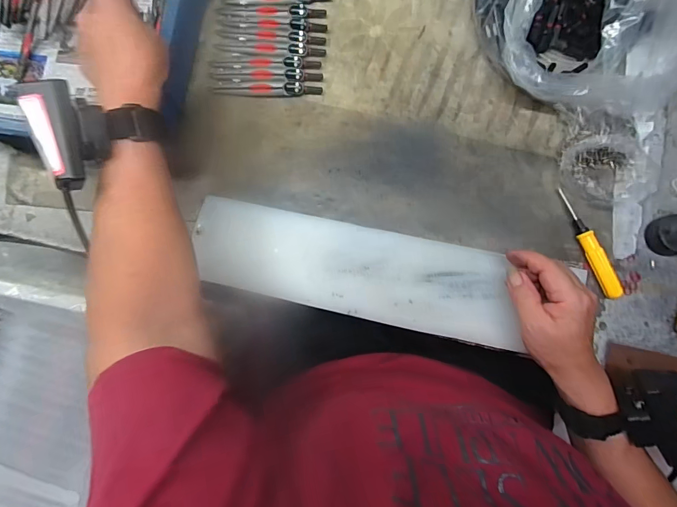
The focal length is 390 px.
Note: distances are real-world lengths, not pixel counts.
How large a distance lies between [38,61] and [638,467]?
2.488 feet

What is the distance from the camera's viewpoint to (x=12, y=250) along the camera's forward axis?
0.384m

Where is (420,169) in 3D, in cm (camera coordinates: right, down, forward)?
(8.9, -9.2, 42.6)

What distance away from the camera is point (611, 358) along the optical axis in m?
0.381

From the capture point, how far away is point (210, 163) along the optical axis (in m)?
0.437

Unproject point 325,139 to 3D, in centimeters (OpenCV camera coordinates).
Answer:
(-1.4, -12.8, 43.6)

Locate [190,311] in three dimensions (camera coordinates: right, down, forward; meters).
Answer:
(-0.108, 0.042, 0.285)

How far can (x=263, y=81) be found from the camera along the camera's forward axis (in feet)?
1.458

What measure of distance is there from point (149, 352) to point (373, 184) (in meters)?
0.275

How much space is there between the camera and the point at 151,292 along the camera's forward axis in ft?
0.883

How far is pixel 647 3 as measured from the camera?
377mm

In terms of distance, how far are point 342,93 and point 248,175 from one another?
143 millimetres

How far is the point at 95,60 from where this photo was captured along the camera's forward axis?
12.15 inches

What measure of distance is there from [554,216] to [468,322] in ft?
0.467

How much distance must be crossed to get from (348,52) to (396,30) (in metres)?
0.061

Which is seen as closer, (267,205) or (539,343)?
(539,343)

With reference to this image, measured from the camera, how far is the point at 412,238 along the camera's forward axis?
41.3 centimetres

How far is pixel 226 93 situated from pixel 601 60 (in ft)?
1.321

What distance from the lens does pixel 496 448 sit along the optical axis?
28.0cm

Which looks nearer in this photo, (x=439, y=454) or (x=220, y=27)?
(x=439, y=454)

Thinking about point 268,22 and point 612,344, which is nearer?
point 612,344

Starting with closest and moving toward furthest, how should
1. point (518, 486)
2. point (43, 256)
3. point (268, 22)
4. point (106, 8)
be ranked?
point (518, 486) → point (106, 8) → point (43, 256) → point (268, 22)

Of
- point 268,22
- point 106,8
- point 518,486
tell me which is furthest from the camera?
point 268,22
